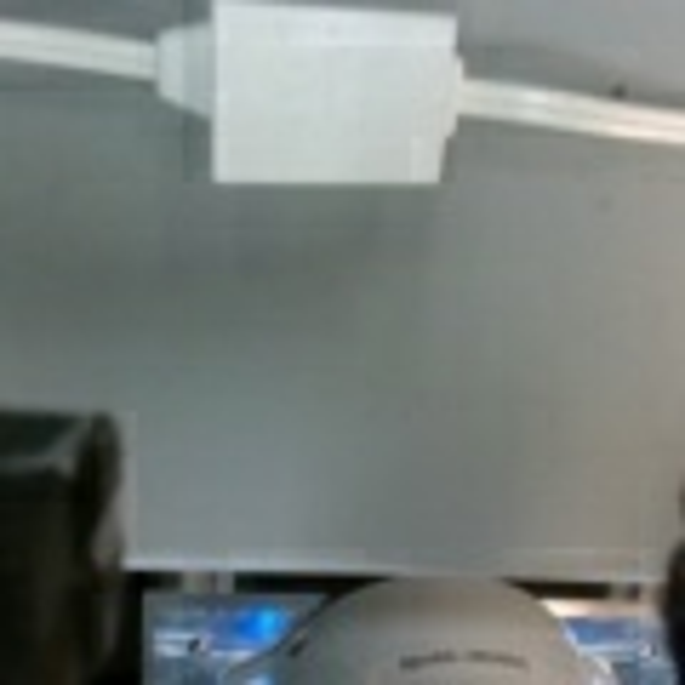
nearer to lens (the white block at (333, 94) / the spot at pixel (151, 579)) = The white block at (333, 94)
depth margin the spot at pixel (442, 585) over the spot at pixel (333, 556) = 0.134 metres
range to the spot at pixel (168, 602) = 0.373 metres
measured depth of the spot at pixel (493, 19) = 0.176 metres
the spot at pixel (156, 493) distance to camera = 0.221 metres
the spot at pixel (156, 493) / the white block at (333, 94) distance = 0.114 metres
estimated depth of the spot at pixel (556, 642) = 0.370 metres
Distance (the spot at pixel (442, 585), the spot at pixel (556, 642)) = 0.054 metres
